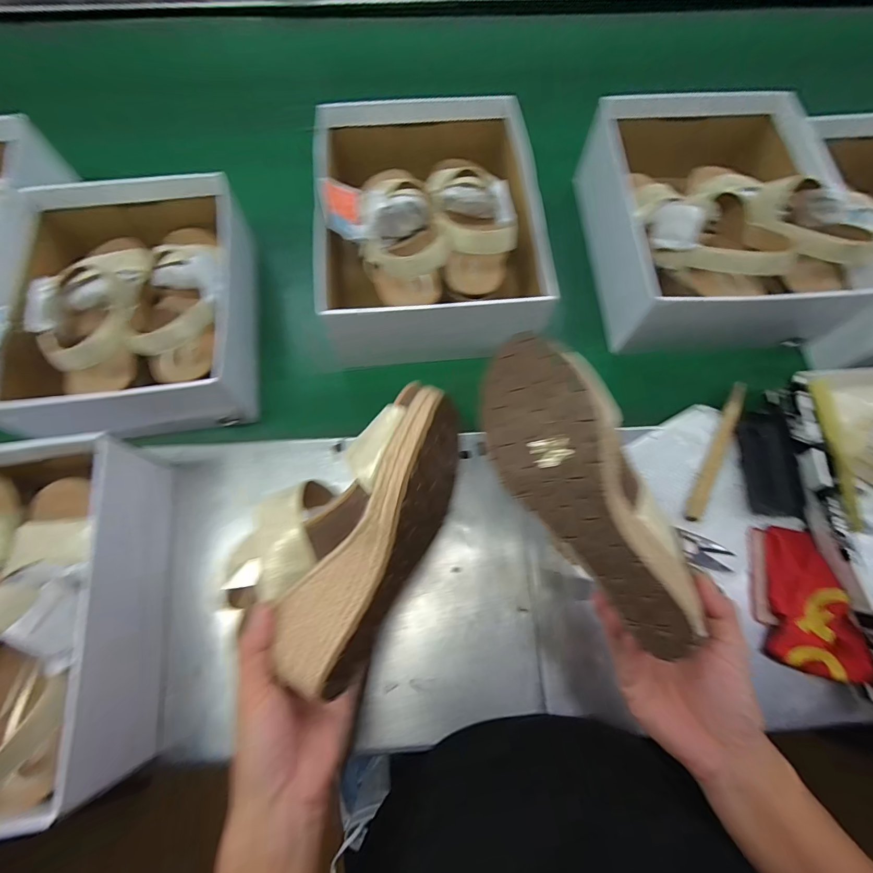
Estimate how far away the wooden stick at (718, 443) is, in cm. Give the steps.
Edges: (744, 384), (690, 521)
Actual size ≈ 16.0 cm
Size in the image = √((744 − 690)² + (521 − 384)²) = 147 px
Focal length ≈ 410 px
Depth = focal length × actual size / size in the image = 410 × 16.0 / 147 = 44.6 cm
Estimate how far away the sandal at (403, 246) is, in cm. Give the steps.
Edges: (403, 171), (403, 307)
Actual size ≈ 14.9 cm
Size in the image = 307 − 171 = 136 px
Depth = focal length × actual size / size in the image = 410 × 14.9 / 136 = 44.9 cm
